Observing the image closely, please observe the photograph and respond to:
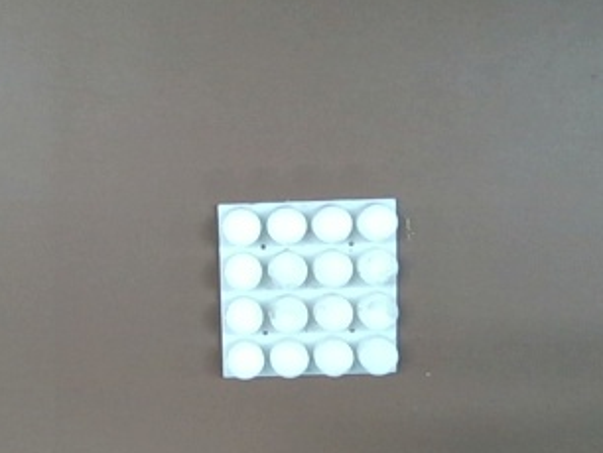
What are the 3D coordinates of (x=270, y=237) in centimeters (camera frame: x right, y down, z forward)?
(-2.3, 0.8, 55.5)

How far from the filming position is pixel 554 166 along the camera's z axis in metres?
0.581

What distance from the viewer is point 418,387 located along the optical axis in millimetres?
579

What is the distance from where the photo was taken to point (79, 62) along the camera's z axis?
538 millimetres

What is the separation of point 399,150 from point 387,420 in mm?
199

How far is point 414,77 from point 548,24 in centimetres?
10.0

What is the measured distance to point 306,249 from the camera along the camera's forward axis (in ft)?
1.830

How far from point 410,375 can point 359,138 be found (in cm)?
17.8

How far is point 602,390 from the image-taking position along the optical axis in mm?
594

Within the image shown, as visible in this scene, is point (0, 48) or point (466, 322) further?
point (466, 322)

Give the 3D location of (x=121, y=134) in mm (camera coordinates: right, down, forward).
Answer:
(-130, -66, 545)

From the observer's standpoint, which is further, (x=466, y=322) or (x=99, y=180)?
(x=466, y=322)

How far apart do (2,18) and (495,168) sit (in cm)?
37.0

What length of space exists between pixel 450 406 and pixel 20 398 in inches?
12.67

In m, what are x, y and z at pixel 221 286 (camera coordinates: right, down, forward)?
(-0.058, 0.044, 0.551)

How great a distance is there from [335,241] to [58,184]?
0.205 meters

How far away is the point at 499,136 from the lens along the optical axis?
1.887ft

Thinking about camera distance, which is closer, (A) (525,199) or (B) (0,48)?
(B) (0,48)

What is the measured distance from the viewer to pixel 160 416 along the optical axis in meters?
0.558

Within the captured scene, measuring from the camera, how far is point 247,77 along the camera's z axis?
0.553m

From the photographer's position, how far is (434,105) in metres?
0.569
